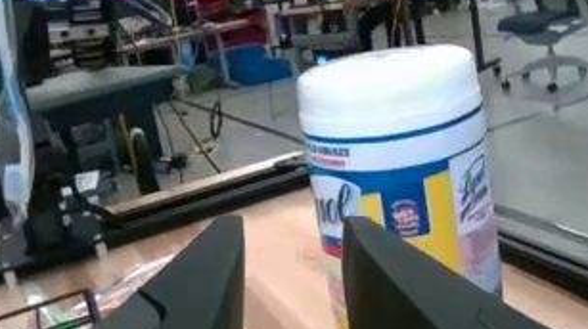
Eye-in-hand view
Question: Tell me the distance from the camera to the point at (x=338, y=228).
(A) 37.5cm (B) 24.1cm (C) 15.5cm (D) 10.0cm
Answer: A

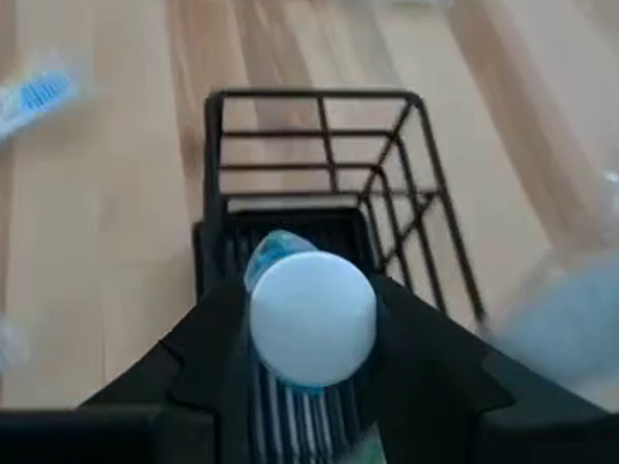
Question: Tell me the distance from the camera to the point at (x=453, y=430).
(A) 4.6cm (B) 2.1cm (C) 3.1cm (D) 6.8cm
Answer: D

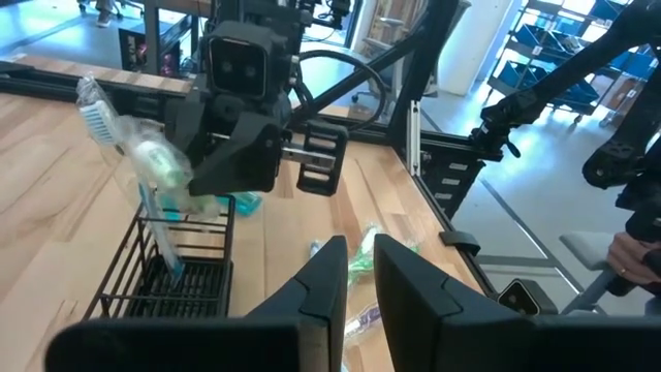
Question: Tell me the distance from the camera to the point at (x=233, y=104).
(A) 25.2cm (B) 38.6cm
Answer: A

